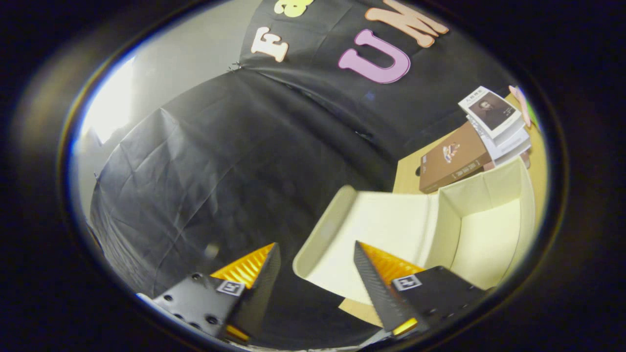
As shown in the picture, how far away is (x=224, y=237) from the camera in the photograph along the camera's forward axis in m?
0.498

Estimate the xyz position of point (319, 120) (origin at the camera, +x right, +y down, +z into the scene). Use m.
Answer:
(0.012, -0.379, 0.800)

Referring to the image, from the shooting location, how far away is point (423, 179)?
1.539 feet

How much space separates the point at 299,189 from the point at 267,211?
16.6 centimetres

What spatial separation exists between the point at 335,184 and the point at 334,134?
0.309 meters

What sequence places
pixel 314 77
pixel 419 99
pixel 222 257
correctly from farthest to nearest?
pixel 314 77, pixel 419 99, pixel 222 257

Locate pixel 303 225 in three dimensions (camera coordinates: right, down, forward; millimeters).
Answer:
(-51, 194, 611)

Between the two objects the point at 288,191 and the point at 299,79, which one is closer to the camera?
the point at 288,191

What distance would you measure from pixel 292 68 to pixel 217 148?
0.687 m

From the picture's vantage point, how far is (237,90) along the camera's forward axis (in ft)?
2.399

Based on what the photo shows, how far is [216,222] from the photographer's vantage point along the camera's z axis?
0.506 meters

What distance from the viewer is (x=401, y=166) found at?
28.27 inches

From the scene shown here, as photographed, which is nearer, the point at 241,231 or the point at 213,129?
the point at 241,231

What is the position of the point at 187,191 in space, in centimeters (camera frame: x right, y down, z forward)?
(-53.1, 4.3, 50.1)

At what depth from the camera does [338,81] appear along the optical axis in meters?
0.699

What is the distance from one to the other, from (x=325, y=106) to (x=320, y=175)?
0.502m

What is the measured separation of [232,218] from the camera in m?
0.532

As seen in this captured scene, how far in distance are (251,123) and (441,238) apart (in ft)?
2.783

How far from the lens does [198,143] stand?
0.575 meters

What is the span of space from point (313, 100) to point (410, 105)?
1.791 ft

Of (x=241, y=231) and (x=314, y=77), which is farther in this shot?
(x=314, y=77)

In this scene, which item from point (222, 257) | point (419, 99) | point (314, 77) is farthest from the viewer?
point (314, 77)

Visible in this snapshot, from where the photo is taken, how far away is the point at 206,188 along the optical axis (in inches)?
21.02
